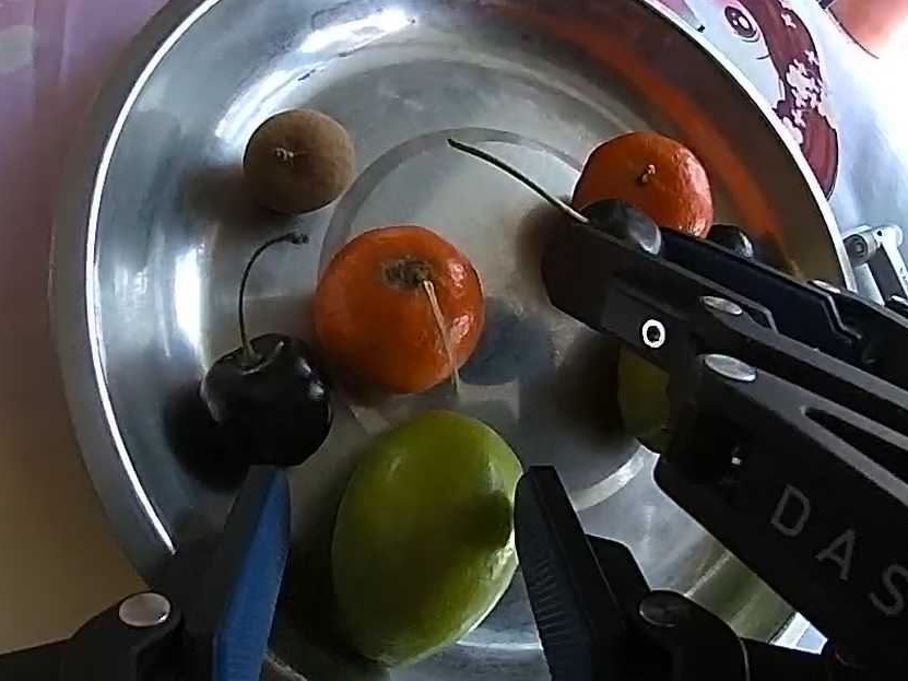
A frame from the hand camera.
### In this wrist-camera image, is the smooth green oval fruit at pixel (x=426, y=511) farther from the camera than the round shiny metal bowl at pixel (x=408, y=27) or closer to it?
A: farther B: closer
B

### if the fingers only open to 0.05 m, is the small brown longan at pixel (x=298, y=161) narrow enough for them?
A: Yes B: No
A

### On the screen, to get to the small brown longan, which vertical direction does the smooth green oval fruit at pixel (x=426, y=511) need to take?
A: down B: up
B

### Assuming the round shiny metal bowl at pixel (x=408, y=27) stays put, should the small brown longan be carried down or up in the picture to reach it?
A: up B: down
A

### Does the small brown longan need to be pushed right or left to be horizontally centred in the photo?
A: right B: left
A

